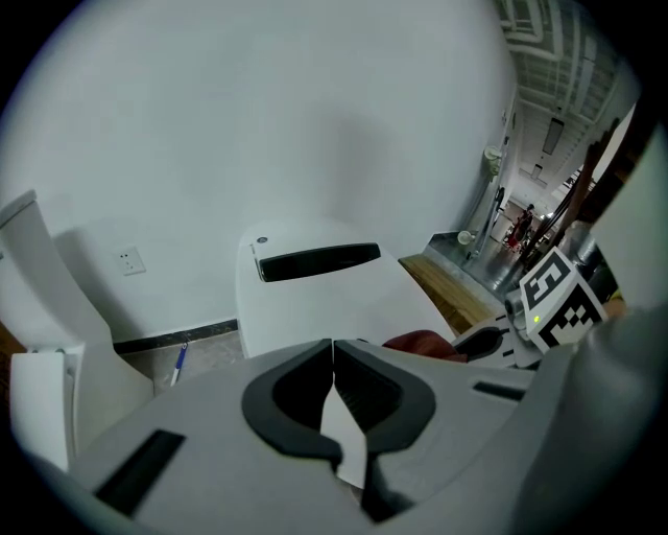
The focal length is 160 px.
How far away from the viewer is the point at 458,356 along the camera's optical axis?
13.7 cm

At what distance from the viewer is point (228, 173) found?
299 millimetres

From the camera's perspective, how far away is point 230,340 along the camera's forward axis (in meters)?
0.577

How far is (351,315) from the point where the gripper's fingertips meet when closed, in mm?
155

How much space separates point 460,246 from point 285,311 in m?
1.661

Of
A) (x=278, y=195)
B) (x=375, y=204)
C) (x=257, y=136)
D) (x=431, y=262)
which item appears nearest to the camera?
(x=257, y=136)

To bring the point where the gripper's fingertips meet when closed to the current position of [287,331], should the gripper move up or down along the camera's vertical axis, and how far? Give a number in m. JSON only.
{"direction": "down", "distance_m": 0.040}

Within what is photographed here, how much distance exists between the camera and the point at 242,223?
0.391 metres

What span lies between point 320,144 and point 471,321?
1.129m

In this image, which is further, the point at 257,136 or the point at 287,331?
the point at 257,136

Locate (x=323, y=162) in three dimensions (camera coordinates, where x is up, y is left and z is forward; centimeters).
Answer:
(29.6, 2.9, 40.3)

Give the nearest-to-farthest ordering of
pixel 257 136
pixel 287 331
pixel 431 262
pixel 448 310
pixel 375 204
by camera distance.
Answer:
pixel 287 331 → pixel 257 136 → pixel 375 204 → pixel 448 310 → pixel 431 262

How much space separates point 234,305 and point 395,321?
562mm

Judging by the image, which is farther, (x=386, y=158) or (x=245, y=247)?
(x=386, y=158)

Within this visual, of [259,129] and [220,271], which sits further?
[220,271]

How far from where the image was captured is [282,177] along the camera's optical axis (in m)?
0.374

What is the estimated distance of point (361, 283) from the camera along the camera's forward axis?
31.6 cm

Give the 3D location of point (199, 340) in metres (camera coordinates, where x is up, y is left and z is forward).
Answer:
(-0.324, 0.580, 0.527)

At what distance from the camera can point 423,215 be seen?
0.874 meters

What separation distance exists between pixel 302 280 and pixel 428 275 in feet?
3.278

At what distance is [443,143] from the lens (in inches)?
22.91

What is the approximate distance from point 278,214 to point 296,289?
276 mm

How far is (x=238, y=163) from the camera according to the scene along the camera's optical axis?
29.8 centimetres

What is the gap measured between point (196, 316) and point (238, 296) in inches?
18.05

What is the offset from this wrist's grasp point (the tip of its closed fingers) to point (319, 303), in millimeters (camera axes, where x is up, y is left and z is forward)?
(-9, 30, 147)

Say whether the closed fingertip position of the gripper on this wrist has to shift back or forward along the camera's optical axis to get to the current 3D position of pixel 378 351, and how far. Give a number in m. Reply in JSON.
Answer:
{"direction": "back", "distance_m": 0.031}

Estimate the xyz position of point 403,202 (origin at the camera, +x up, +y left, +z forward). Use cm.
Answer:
(31.0, -34.2, 69.7)
